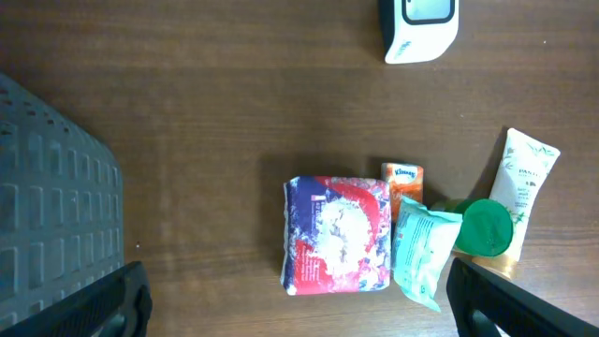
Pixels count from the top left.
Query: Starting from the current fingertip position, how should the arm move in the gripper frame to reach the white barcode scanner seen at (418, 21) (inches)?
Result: 6.0 to the right / 2.8 up / 14.2 forward
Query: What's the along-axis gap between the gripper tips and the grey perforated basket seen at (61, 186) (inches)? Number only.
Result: 5.5
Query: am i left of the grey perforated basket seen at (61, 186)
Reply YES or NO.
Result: NO
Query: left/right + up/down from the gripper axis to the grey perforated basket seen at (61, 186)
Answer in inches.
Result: 7.6 to the left / 1.9 down
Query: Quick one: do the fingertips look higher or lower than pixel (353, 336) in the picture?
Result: higher
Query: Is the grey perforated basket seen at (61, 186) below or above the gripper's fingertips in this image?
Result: above
